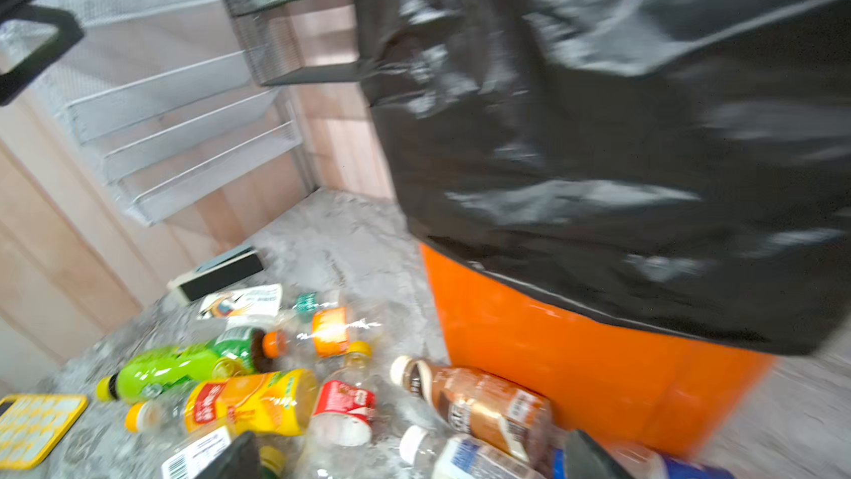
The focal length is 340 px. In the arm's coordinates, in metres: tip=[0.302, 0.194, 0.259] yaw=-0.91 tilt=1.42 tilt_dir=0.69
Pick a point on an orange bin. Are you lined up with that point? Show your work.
Orange bin: pixel (653, 389)
Going straight down, the gripper lands: below the picture
Error right in the picture: about 0.148 m
Error up in the picture: about 0.089 m
Picture right, in the arm's axes = (cos(yaw), sin(yaw)) = (cos(-0.91), sin(-0.91)) = (0.614, -0.790)
Picture up, in the arm's axes = (-sin(yaw), cos(yaw)) = (0.790, 0.614)
Move = error right * picture right + error up * picture up = 0.148 * (0.614, -0.790) + 0.089 * (0.790, 0.614) = (0.161, -0.062) m
New position = tip + move = (0.302, 0.194) + (0.161, -0.062) = (0.463, 0.132) m
Distance to move = sqrt(0.161^2 + (-0.062)^2) = 0.173 m
Lined up (within 0.02 m)? 0.173 >= 0.02, so no
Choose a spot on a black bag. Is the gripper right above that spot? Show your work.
Black bag: pixel (646, 131)
Going straight down, the gripper lands: below the picture
Error right in the picture: about 0.104 m
Error up in the picture: about 0.083 m
Picture right, in the arm's axes = (cos(yaw), sin(yaw)) = (cos(-0.91), sin(-0.91)) = (0.614, -0.790)
Picture up, in the arm's axes = (-sin(yaw), cos(yaw)) = (0.790, 0.614)
Move = error right * picture right + error up * picture up = 0.104 * (0.614, -0.790) + 0.083 * (0.790, 0.614) = (0.129, -0.031) m
New position = tip + move = (0.302, 0.194) + (0.129, -0.031) = (0.431, 0.163) m
Distance to move = sqrt(0.129^2 + (-0.031)^2) = 0.133 m
Lined up (within 0.02 m)? 0.133 >= 0.02, so no
